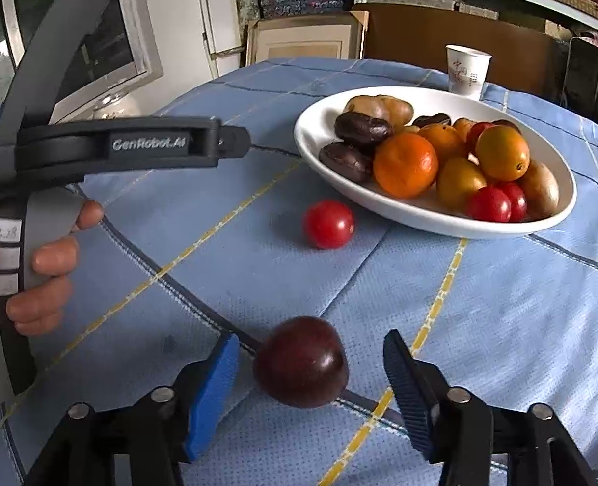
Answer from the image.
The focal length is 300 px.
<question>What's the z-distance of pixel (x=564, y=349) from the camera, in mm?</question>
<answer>About 117 mm.</answer>
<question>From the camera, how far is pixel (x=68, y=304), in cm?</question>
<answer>It's 18.2 cm away.</answer>
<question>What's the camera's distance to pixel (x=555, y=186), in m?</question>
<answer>Estimated at 0.150 m.</answer>
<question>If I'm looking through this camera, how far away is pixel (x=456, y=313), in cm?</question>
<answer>I'd say 14.9 cm.</answer>
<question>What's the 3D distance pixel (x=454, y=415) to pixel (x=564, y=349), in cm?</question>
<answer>About 13.0 cm.</answer>
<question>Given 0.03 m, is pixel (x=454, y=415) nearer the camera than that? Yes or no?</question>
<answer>no</answer>
